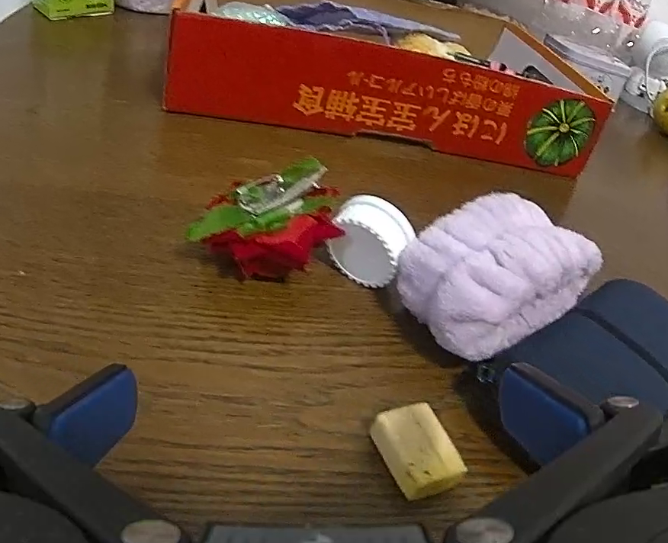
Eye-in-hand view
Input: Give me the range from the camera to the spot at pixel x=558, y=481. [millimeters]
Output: 73 mm
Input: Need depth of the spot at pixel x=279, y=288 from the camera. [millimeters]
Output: 247 mm
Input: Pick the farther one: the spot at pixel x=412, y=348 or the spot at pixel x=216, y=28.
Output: The spot at pixel x=216, y=28
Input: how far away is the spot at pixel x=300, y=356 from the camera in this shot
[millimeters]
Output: 219 mm
